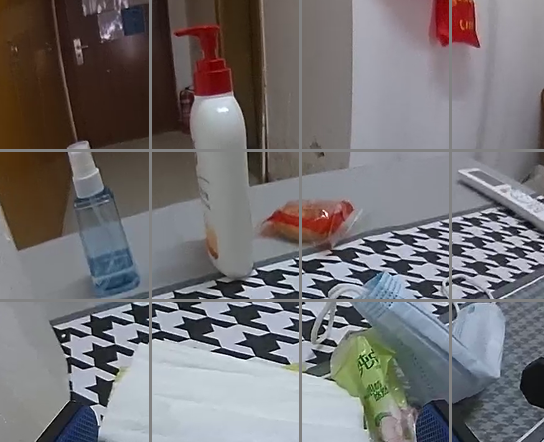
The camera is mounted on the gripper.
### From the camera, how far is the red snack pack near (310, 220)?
Roughly 14.0 in.

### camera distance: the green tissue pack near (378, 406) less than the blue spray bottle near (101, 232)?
Yes

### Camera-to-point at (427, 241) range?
The depth is 14.2 in.

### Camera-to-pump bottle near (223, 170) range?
Estimated at 10.6 in.

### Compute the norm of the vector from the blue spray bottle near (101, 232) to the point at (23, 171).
About 59.4 in apart.

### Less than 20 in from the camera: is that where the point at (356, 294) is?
Yes

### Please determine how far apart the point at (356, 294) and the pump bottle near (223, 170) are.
About 5.5 in.

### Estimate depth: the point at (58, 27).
I'd estimate 110.5 in.

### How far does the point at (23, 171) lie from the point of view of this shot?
Around 56.2 in.

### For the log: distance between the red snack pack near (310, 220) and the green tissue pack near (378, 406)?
~8.3 in

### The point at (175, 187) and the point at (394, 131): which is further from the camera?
The point at (175, 187) lies farther out.

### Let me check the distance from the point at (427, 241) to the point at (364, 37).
Around 44.1 in.

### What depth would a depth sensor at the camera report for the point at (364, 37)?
Its depth is about 48.5 in.

